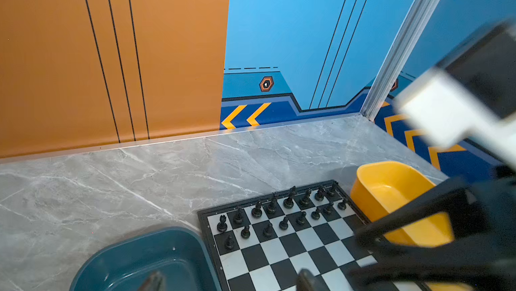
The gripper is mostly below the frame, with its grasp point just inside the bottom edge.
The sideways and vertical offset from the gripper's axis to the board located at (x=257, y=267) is 1.7 in to the right and 8.4 in down.
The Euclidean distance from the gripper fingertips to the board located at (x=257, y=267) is 11.0 in.
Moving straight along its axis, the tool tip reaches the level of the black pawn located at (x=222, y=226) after 9.1 in.
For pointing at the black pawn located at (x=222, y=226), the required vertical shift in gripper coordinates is down.
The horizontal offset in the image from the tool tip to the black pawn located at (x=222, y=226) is 0.4 in to the left.
